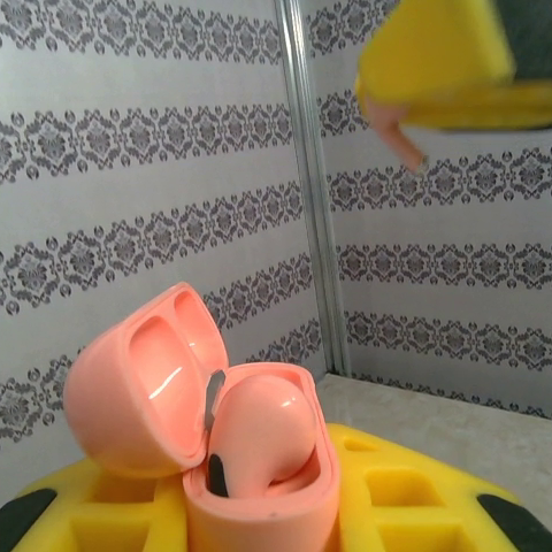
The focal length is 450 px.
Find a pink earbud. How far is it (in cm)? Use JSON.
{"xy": [263, 430], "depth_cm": 6.0}
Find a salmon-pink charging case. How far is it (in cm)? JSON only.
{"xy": [136, 384], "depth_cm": 5.2}
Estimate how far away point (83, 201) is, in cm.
53.3
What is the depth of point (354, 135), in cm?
77.2
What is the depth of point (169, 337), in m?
0.08
